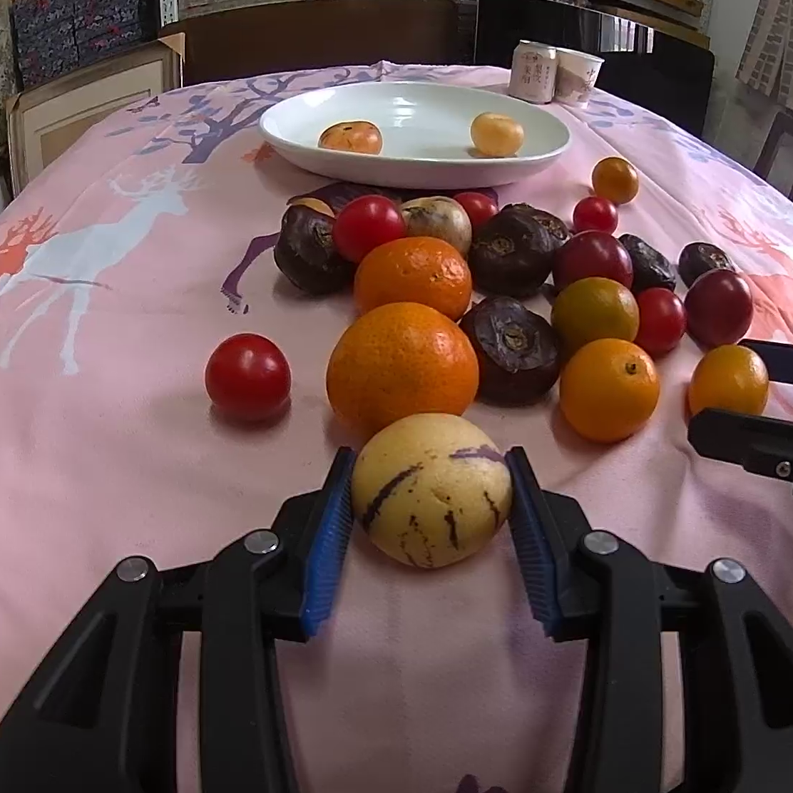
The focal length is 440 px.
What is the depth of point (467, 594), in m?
0.099
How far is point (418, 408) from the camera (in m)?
0.121
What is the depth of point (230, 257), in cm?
21.7
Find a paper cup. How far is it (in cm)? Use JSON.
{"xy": [576, 77], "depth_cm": 51.3}
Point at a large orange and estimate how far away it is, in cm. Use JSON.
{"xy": [401, 363], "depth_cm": 12.0}
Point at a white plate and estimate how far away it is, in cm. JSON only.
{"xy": [421, 118], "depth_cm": 39.3}
